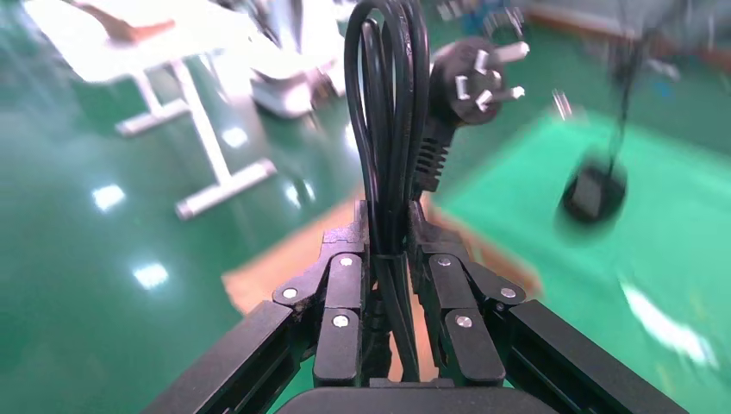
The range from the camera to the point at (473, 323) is 9.6cm.
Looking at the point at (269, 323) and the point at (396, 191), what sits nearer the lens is the point at (269, 323).
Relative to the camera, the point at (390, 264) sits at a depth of 15.9cm.
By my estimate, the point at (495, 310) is 10.7cm from the camera.
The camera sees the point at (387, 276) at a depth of 15.7cm.
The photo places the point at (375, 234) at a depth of 15.8cm.
